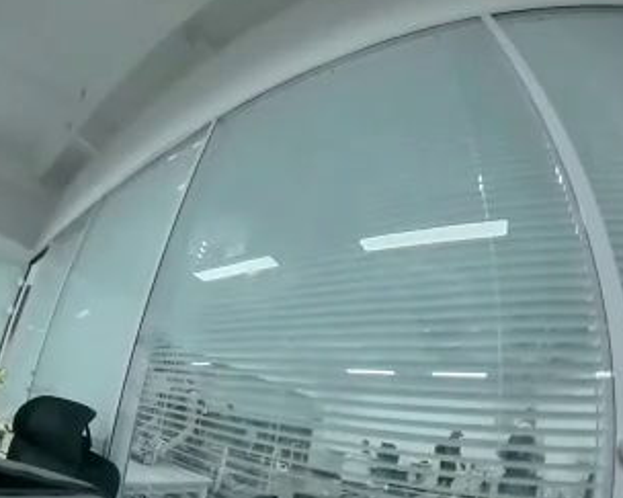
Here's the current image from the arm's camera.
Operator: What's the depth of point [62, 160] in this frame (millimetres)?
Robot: The depth is 2932 millimetres.
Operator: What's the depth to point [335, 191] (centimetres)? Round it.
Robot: About 73 centimetres.
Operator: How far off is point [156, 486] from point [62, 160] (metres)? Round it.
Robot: Just about 3.74 metres.
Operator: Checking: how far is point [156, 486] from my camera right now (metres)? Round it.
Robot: It's 0.52 metres away.
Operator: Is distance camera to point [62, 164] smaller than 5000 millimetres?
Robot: yep
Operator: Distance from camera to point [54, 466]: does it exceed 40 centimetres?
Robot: yep
